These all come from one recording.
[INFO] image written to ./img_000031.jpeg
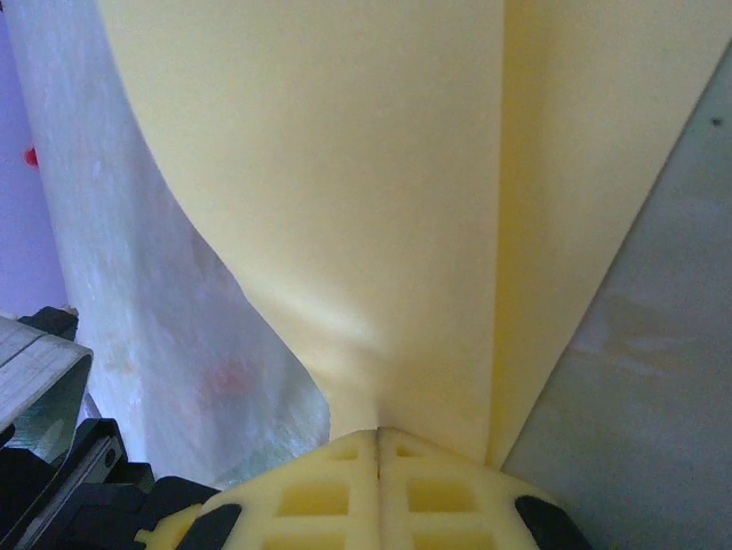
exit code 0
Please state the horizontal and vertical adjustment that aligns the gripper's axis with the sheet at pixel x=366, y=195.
Correction is 0.1 inches left and 2.0 inches up.
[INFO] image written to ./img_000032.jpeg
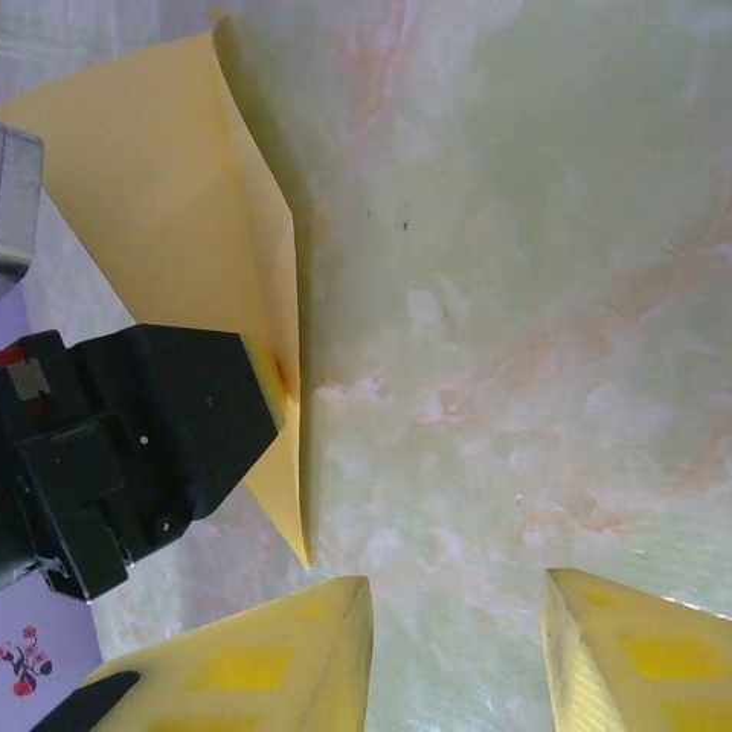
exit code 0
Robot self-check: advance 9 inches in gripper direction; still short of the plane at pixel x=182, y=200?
no
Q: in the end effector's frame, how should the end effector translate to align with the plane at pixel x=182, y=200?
3.8 inches left and 1.5 inches up.
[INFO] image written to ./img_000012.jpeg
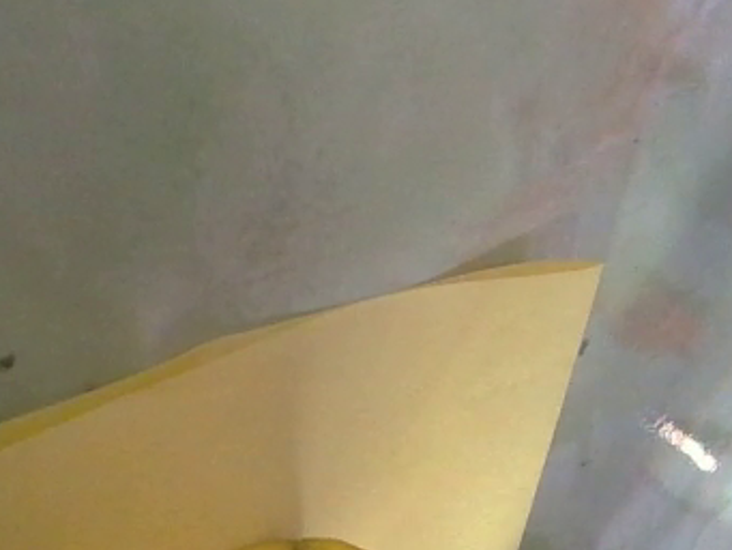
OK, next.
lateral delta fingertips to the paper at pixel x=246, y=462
0.2 inches left or so.
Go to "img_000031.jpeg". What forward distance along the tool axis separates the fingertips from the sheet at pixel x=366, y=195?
I'd say 0.5 inches.
